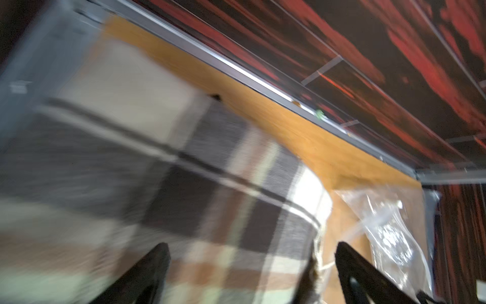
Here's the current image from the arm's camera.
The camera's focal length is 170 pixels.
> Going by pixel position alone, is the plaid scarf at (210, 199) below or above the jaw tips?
Above.
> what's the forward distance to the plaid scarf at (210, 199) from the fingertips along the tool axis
5.5cm.
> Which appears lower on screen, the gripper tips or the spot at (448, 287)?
The spot at (448, 287).
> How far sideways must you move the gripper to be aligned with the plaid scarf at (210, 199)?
3.1cm left.
